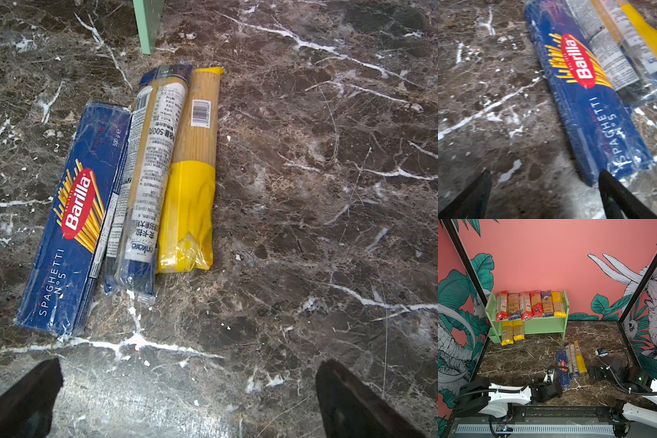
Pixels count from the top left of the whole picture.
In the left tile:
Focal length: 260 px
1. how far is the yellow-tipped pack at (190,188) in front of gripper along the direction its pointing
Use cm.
about 23.3 centimetres
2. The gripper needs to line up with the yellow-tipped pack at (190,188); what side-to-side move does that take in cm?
0.8 centimetres right
